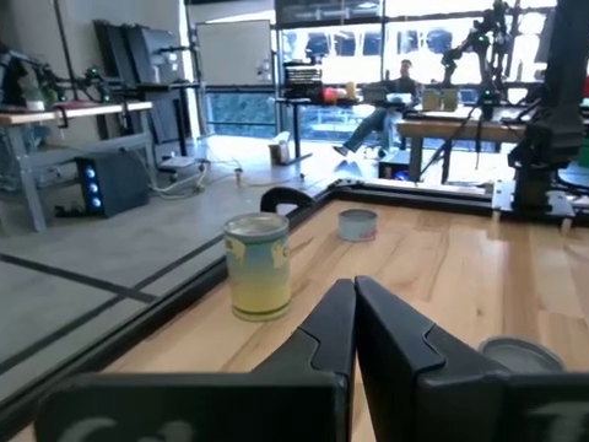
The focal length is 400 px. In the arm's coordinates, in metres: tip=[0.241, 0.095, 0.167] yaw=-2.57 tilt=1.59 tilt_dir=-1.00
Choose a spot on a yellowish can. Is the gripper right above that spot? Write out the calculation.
Yellowish can: at (257, 265)
Where the gripper would land: below the image
Offset right in the image: about -0.072 m
Offset up in the image: about 0.266 m
Image right, in the arm's axes = (cos(yaw), sin(yaw)) = (cos(-2.57), sin(-2.57)) = (-0.841, -0.541)
Image up, in the arm's axes = (-sin(yaw), cos(yaw)) = (0.541, -0.841)
Move = offset right * image right + offset up * image up = -0.072 * (-0.841, -0.541) + 0.266 * (0.541, -0.841) = (0.204, -0.185) m
New position = tip + move = (0.241, 0.095) + (0.204, -0.185) = (0.445, -0.090) m
Length of the move = sqrt(0.204^2 + (-0.185)^2) = 0.275 m
Lined up (within 0.02 m)? 0.275 >= 0.02, so no
